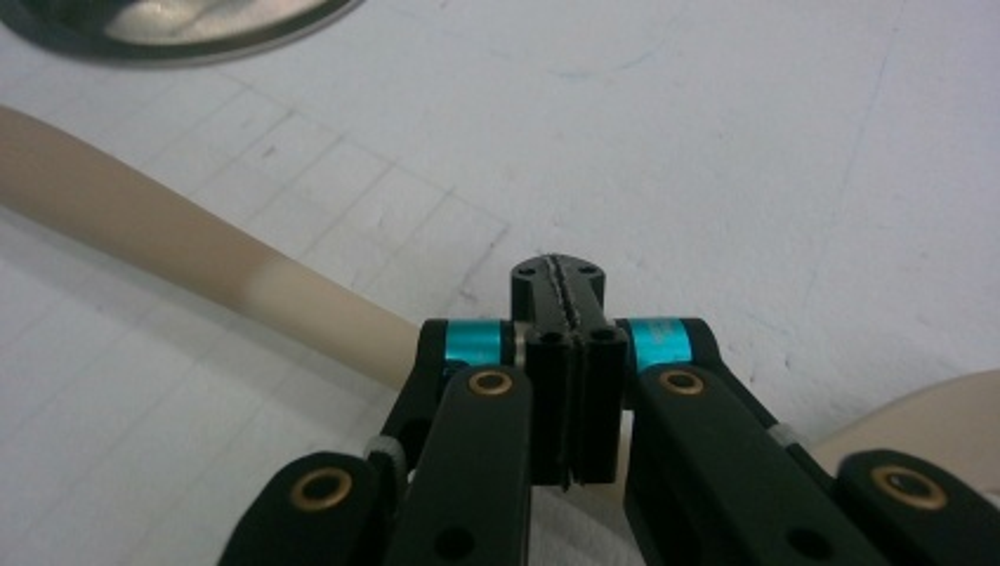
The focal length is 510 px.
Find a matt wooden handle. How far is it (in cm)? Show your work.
Pixel: (71, 187)
Edges: (182, 287), (215, 217)
Apparent size = √((215 - 182)² + (287 - 217)²) = 77 px
Real size ≈ 2.1 cm
Depth = focal length × real size / apparent size = 510 × 2.1 / 77 = 13.9 cm
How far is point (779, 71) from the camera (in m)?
0.17
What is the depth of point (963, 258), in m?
0.14
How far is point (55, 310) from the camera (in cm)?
12.2
